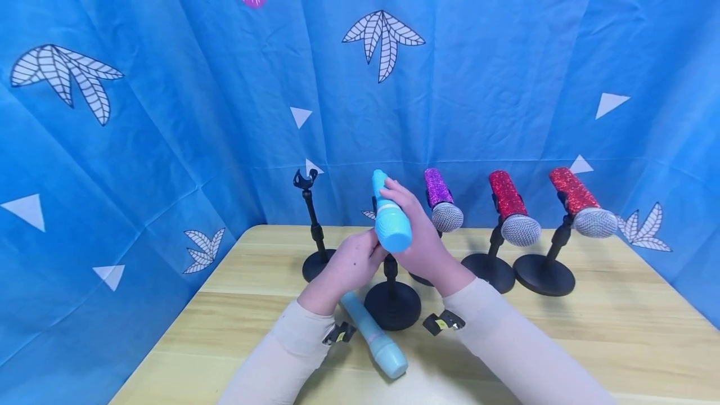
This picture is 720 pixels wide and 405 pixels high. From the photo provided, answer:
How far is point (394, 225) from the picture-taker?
316mm

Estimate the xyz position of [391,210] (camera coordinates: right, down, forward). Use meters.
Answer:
(0.036, 0.011, 0.350)

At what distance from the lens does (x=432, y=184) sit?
0.516 metres

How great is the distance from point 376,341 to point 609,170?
63.2 cm

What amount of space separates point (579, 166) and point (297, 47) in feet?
2.151

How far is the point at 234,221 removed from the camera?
2.496ft

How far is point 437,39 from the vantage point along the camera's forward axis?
482mm

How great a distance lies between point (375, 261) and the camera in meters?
0.398

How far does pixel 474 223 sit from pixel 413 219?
0.427 metres

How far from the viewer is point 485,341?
0.337 meters

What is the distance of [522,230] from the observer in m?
0.383

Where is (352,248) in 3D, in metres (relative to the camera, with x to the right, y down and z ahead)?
(-0.018, 0.076, 0.395)

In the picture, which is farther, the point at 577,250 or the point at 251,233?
the point at 251,233

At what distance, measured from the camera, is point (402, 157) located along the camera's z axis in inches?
24.99

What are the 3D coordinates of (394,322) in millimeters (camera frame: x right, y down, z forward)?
(56, 248, 496)

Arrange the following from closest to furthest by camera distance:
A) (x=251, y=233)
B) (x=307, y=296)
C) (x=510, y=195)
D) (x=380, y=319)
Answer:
1. (x=307, y=296)
2. (x=510, y=195)
3. (x=380, y=319)
4. (x=251, y=233)

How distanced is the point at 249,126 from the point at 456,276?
57.3cm

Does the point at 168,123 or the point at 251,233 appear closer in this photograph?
the point at 168,123

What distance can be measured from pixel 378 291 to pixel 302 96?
0.492m

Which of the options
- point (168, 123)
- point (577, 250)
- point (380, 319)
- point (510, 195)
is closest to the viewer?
point (510, 195)

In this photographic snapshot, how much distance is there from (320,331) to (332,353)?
0.142 m

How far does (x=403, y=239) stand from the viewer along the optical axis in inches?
12.19
